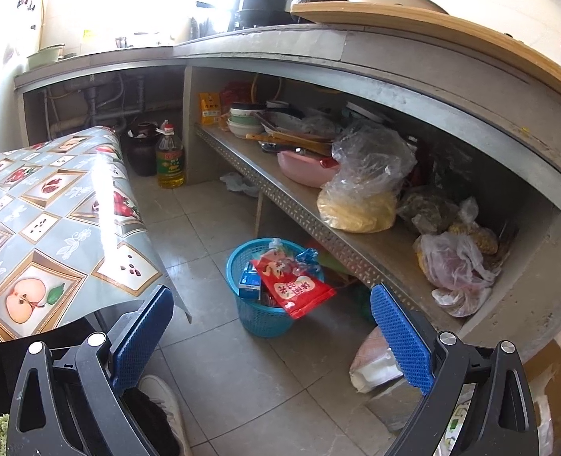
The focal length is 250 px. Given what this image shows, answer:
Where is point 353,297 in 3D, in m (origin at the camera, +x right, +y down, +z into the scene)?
(0.266, 0.253, 0.847)

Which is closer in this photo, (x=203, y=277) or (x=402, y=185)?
(x=402, y=185)

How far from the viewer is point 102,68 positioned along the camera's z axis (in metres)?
0.799

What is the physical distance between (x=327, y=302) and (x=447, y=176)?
57.1cm

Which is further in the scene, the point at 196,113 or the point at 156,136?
the point at 156,136

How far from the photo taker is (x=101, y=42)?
95.3cm

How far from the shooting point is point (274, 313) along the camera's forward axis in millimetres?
538

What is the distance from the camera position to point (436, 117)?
26.0cm

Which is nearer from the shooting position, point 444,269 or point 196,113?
point 444,269

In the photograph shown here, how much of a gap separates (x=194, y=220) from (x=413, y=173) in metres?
0.902

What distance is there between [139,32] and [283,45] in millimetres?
1569

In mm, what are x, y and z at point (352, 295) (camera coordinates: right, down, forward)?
(264, 246, 847)

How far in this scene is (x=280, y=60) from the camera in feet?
1.352

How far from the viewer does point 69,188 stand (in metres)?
0.325

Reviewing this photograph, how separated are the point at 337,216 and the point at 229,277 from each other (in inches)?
11.68

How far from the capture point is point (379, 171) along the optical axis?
1.506ft

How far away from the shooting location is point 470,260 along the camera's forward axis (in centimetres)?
36.6

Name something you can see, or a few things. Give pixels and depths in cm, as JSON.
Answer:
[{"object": "white shoe", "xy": [170, 417], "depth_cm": 38.7}, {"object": "white sack", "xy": [374, 361], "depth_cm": 51.8}, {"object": "pink basin", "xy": [302, 171], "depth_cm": 65.1}, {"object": "blue wrapper", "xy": [307, 257], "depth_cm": 62.4}, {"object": "oil bottle", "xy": [170, 157], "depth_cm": 114.7}, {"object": "blue plastic basket", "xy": [262, 319], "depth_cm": 59.2}]
